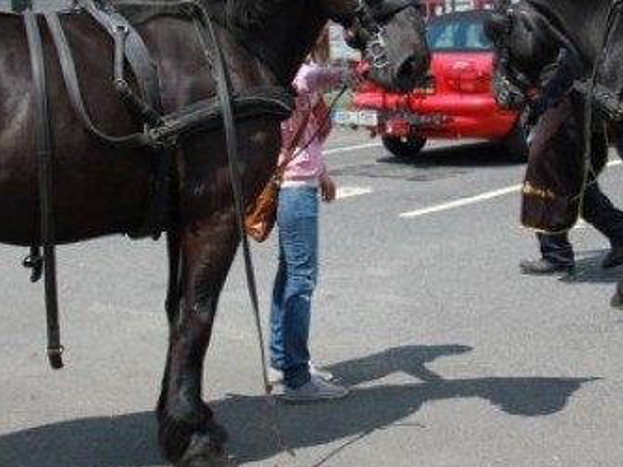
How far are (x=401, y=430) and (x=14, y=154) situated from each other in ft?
6.71

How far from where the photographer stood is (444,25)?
1530cm

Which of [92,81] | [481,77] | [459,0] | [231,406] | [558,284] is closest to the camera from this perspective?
[92,81]

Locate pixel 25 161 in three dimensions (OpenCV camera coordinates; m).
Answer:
(-1.04, -0.26, 4.66)

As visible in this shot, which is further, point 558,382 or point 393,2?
point 558,382

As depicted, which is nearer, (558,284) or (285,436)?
(285,436)

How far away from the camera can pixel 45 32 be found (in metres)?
4.82

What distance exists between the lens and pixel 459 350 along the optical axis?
6.84m

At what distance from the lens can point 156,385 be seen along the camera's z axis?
631 cm

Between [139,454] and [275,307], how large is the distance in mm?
1168

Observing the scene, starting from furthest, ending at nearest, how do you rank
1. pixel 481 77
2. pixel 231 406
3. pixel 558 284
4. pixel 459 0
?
pixel 459 0
pixel 481 77
pixel 558 284
pixel 231 406

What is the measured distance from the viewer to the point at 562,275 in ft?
28.7

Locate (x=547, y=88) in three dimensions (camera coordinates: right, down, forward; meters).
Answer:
(1.48, -0.91, 7.94)

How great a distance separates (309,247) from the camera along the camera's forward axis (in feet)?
19.6

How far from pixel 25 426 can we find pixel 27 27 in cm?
188

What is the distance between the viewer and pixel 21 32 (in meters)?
4.78

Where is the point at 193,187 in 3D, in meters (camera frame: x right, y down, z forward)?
(-0.45, -0.18, 4.92)

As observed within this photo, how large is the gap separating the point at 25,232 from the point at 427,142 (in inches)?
489

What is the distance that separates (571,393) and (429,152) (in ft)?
33.4

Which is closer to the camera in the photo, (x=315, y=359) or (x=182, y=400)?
(x=182, y=400)

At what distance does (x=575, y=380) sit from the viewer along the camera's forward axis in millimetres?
6200

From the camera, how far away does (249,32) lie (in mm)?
5087

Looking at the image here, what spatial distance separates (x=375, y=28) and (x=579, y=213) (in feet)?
13.4
